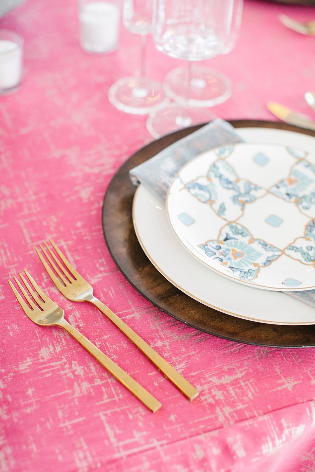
- What's the minimum gripper opening that fits around the fork handle at pixel <148, 352> (centimetres)?
- 0.7 cm.
- How far apart, point to point, are the dinner fork at pixel <86, 294> and the wine glass base at pixel <176, 119> (centimetres)?
- 27.8 cm.
- Estimate the camera's range to the fork handle at pixel <148, 352>. Measure in centimetres.
- 53.6 cm.
